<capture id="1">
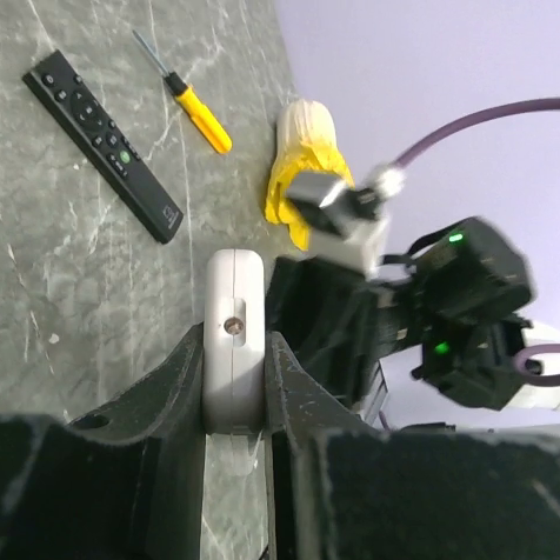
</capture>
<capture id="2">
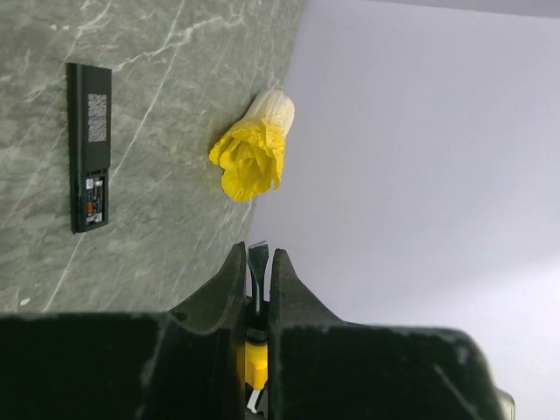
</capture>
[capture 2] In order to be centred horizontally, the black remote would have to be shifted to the right.
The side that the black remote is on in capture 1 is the left.
